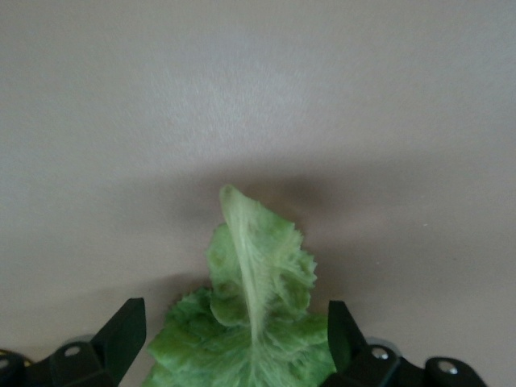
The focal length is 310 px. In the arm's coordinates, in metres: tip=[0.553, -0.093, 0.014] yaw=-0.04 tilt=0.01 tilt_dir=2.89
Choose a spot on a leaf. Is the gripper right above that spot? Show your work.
Leaf: pixel (254, 318)
Spot straight below the gripper: (240, 298)
Offset right in the picture ≈ 0.007 m
Offset up in the picture ≈ -0.006 m
Picture right, in the arm's axes = (cos(yaw), sin(yaw)) = (cos(-0.04), sin(-0.04)) = (0.999, -0.040)
Picture up, in the arm's axes = (-sin(yaw), cos(yaw)) = (0.040, 0.999)
Move = offset right × picture right + offset up × picture up = 0.007 × (0.999, -0.040) + (-0.006) × (0.040, 0.999) = (0.007, -0.006) m
New position = tip + move = (0.553, -0.093) + (0.007, -0.006) = (0.560, -0.099) m
Distance to move = √(0.007² + (-0.006)²) = 0.009 m
Lined up (within 0.02 m)? 0.009 < 0.02, so yes
